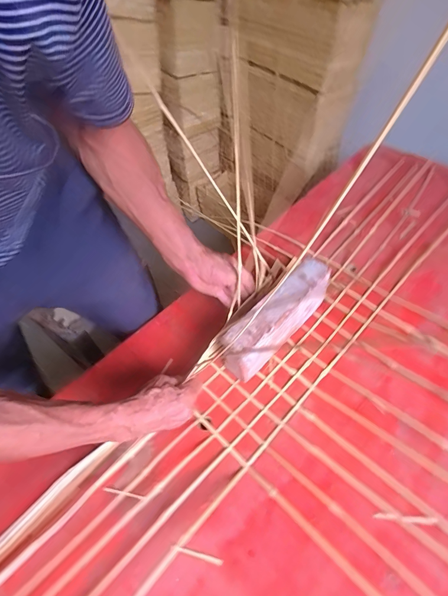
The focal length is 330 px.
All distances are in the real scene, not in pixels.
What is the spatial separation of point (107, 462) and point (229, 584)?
0.232 meters

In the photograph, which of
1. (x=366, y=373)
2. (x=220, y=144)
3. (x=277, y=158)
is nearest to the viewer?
(x=366, y=373)

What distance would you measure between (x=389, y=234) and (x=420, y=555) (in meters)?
0.605

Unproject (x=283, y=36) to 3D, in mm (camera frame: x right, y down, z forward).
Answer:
(183, -809, 1018)

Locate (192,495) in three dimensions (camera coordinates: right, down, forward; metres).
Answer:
(-0.045, 0.285, 0.473)

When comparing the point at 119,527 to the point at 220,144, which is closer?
the point at 119,527

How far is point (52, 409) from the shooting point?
1.186 feet

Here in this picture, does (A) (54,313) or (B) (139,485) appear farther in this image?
(A) (54,313)

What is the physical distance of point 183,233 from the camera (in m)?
0.474

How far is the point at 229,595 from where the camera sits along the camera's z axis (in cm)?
41.1

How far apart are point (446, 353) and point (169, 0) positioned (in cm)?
125.1

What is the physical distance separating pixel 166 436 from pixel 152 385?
125mm

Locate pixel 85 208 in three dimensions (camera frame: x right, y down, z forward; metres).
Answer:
(-0.200, -0.129, 0.476)

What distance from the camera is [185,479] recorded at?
0.489 metres

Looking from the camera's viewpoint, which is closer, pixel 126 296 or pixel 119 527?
pixel 119 527

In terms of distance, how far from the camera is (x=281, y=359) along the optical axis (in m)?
0.592

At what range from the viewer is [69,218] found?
462 millimetres

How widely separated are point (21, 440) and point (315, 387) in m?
0.423

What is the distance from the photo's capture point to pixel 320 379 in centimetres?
56.5

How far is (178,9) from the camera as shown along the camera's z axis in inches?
42.34

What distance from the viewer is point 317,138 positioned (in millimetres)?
1124

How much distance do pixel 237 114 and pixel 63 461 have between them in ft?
4.209

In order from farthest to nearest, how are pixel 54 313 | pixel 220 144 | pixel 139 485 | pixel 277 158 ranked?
pixel 220 144
pixel 277 158
pixel 54 313
pixel 139 485
